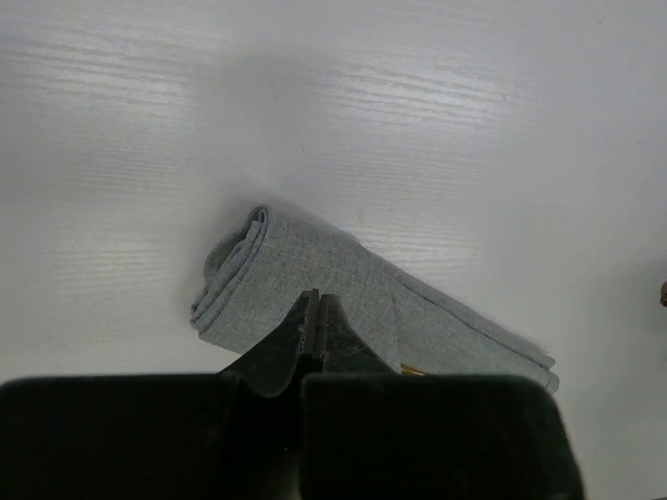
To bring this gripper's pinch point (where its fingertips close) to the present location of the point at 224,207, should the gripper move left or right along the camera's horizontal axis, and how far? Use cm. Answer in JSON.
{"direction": "left", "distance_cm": 5.4}

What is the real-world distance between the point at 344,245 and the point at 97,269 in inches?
5.16

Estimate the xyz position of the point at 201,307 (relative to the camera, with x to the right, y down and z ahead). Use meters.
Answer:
(-0.070, 0.027, 0.211)

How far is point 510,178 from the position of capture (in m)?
0.252

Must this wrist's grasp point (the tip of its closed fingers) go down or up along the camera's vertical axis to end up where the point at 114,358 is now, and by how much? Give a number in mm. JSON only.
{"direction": "down", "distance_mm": 43}

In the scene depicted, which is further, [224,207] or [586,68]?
[586,68]

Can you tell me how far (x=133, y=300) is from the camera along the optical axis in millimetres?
223

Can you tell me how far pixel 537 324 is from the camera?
0.985 ft

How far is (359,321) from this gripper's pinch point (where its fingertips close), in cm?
8.5

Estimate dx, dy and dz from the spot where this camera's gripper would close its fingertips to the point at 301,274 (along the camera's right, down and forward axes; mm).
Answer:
(-12, -7, 60)

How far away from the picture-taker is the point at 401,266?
0.255 m

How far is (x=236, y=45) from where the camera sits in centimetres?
19.1

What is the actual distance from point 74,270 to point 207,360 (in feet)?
0.292

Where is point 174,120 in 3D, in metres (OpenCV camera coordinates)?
(-0.078, -0.066, 0.197)

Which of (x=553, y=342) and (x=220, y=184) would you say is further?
(x=553, y=342)

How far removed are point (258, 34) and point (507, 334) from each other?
0.815 ft

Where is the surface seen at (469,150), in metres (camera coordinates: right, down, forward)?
(0.078, -0.062, 0.239)

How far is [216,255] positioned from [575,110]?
0.230 meters

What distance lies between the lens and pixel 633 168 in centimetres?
27.1

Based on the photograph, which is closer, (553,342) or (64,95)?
(64,95)

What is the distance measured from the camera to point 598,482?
39.6cm

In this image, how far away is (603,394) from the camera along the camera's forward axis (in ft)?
1.145

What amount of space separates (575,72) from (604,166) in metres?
0.067

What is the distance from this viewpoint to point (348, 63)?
20.6 cm

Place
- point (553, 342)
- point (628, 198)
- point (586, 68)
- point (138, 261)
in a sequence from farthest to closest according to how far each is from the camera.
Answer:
point (553, 342), point (628, 198), point (586, 68), point (138, 261)

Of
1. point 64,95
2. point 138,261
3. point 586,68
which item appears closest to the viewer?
point 64,95
